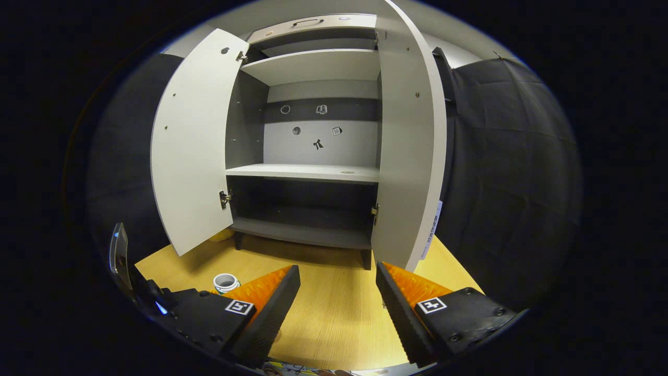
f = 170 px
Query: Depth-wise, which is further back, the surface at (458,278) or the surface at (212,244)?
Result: Looks like the surface at (212,244).
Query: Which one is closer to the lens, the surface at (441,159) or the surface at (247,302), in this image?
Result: The nearer one is the surface at (247,302).
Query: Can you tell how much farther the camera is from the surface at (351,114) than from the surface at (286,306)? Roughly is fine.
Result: Something like 50 centimeters.
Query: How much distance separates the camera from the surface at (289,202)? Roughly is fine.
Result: Roughly 76 centimeters from the viewpoint.
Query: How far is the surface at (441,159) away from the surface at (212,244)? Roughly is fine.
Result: ~85 centimeters
